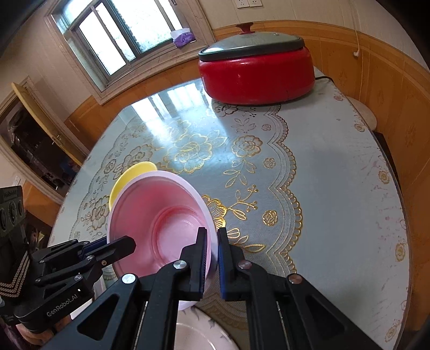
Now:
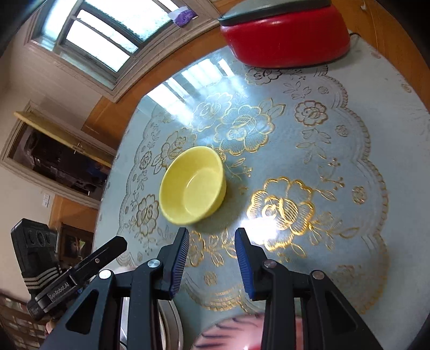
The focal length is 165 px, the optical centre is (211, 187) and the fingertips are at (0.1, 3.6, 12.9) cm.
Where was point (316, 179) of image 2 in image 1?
[233, 201]
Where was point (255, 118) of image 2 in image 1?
[200, 146]
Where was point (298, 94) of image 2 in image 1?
[242, 129]
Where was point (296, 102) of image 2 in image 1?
[238, 136]
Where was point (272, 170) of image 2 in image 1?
[199, 189]
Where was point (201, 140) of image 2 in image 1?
[155, 158]
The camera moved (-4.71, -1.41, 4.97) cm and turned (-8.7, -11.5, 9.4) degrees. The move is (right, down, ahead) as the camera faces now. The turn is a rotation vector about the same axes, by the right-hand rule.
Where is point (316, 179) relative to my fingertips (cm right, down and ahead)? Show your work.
Same point in image 1: (233, 201)
Lens distortion: too large to triangulate
Estimated depth ≈ 15.8 cm
Right of the camera ≈ 11.8 cm
Down from the camera ≈ -0.9 cm
From the fingertips = (right, down, depth) - fingertips = (11.8, -0.9, 15.8) - (0.1, 3.6, 12.9) = (11.7, -4.5, 2.9) cm
Would the fingertips close on that exact spot? no
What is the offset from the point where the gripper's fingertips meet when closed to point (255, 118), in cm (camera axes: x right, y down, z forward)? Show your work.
Same point in image 1: (200, 146)
Lens distortion: too large to triangulate
Estimated depth ≈ 23.7 cm
Right of the camera ≈ 6.9 cm
Down from the camera ≈ -10.8 cm
From the fingertips = (right, down, depth) - fingertips = (6.9, -10.8, 23.7) - (0.1, 3.6, 12.9) = (6.8, -14.4, 10.8) cm
Would the fingertips close on that exact spot? no
